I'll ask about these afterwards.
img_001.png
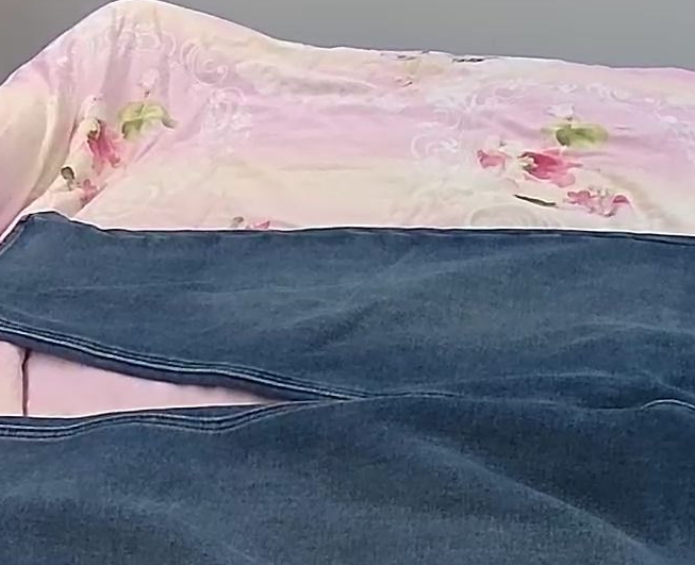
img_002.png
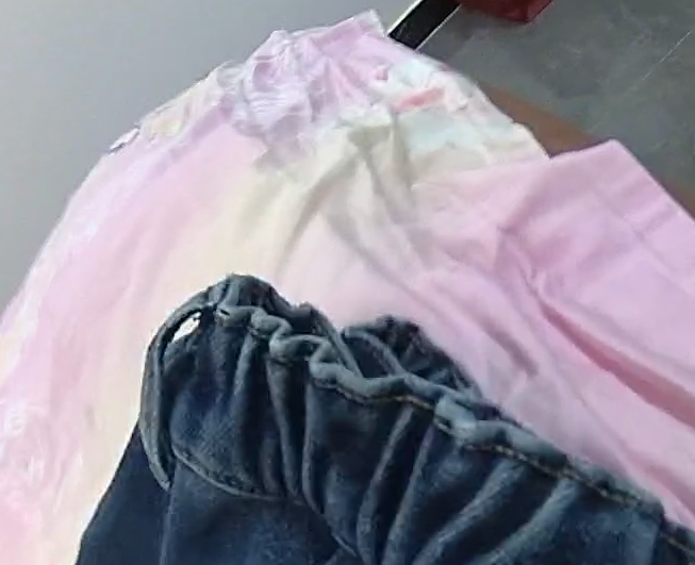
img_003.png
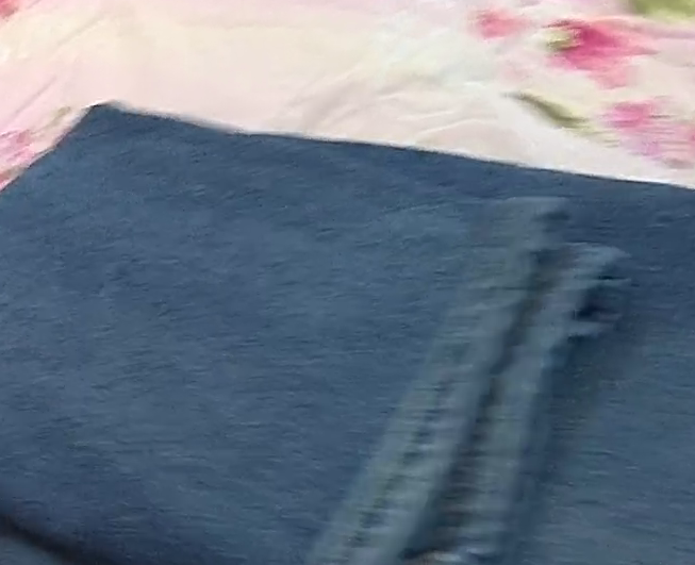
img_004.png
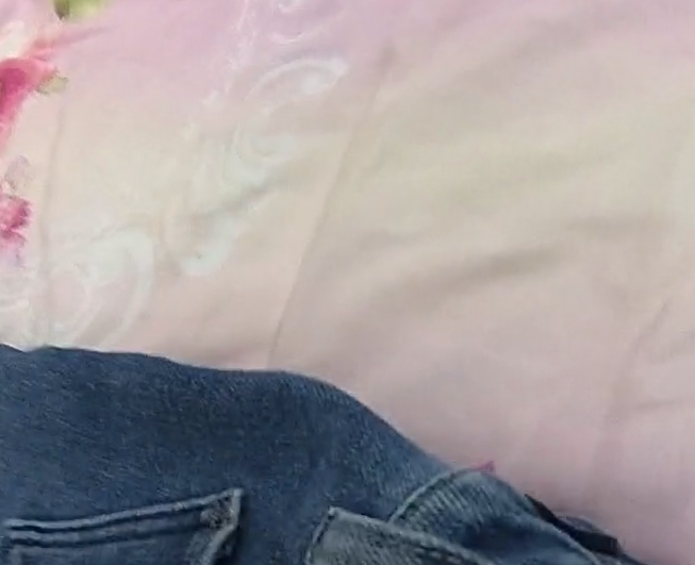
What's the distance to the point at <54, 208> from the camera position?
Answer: About 0.346 m from the camera.
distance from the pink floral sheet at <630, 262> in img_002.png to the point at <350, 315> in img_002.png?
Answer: Roughly 0.099 m in a straight line.
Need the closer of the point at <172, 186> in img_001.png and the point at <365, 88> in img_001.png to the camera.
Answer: The point at <172, 186> in img_001.png, I think.
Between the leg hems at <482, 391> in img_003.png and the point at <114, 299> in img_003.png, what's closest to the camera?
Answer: The leg hems at <482, 391> in img_003.png, it seems.
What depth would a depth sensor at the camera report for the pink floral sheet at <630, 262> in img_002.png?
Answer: 0.266 m.
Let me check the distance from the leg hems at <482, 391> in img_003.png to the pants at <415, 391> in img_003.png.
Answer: 0.021 m
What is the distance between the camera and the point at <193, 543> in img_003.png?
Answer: Around 0.212 m.
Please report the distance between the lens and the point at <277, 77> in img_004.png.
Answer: Estimated at 0.329 m.
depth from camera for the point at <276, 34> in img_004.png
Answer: Somewhere near 0.344 m.
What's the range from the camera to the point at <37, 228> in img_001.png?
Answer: Estimated at 0.814 m.
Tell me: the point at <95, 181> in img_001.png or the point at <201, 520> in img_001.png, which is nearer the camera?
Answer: The point at <201, 520> in img_001.png is nearer.
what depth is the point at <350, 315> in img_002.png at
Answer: Roughly 0.279 m from the viewpoint.
